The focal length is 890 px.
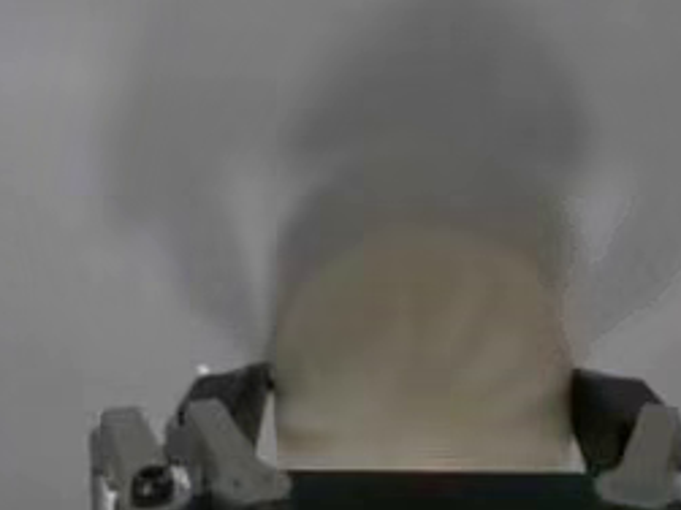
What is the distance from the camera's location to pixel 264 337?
245mm

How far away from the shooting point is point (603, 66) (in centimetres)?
23.2

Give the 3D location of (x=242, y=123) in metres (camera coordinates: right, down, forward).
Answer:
(-0.026, -0.035, 0.235)

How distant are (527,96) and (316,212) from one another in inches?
2.55

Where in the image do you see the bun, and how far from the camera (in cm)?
(419, 326), 23.5 cm

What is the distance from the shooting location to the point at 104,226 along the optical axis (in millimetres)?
239

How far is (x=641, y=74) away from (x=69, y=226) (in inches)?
6.22

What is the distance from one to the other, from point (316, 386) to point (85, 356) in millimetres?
62

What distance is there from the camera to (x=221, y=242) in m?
0.24

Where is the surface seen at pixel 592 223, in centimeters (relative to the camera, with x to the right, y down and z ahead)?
(6.9, -0.9, 23.9)

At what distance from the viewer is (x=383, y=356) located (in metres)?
0.23

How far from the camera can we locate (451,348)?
233 millimetres

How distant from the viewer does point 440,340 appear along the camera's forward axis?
0.766ft

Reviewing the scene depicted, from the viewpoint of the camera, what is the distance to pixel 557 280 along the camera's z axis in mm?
242

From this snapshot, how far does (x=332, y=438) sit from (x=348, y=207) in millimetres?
60

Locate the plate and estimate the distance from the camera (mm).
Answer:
(39, 82), 232 mm
